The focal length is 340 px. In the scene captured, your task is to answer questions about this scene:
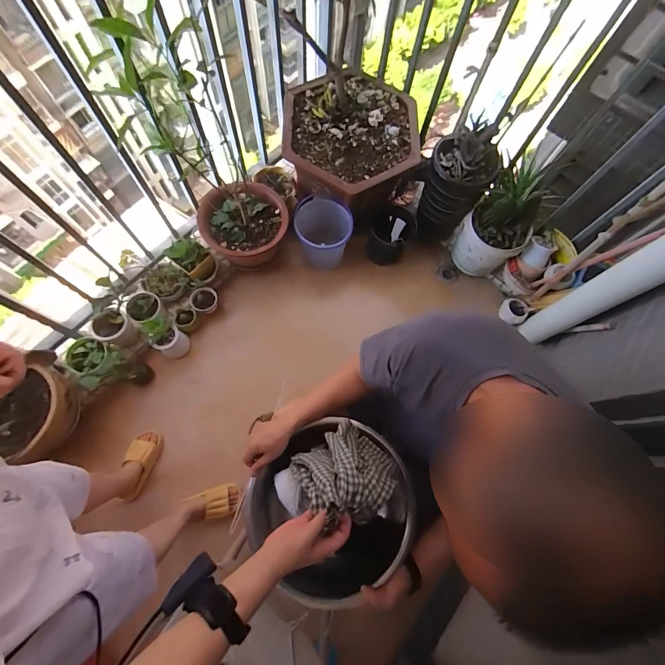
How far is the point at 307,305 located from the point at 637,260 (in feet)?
3.493

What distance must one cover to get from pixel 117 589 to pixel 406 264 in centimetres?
134.5

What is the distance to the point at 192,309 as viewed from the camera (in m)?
1.267

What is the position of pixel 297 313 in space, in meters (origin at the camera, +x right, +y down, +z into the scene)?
(-0.149, -0.078, 1.417)

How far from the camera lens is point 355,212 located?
1.258m

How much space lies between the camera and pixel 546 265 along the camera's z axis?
4.045ft

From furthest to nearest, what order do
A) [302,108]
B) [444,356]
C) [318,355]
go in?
[318,355] → [302,108] → [444,356]

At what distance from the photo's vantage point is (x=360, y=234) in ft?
4.408

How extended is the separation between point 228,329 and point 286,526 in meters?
0.962

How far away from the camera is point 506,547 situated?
14.08 inches

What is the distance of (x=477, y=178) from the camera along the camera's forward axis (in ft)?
3.748

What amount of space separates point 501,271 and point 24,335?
169.1 centimetres

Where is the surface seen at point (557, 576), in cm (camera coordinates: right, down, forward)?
(20.9, 22.7, 31.4)

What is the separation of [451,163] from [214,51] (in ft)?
2.573

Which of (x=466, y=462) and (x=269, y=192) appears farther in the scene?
(x=269, y=192)

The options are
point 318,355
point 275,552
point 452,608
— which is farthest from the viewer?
point 318,355

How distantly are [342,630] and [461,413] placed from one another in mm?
961

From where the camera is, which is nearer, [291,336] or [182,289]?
[182,289]

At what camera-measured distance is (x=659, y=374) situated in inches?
29.22

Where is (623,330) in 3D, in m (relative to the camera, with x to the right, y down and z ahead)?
(0.835, -0.005, 0.971)

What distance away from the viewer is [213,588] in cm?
42.5

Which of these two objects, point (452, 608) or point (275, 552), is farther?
point (452, 608)

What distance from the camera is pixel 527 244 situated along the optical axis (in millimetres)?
1233
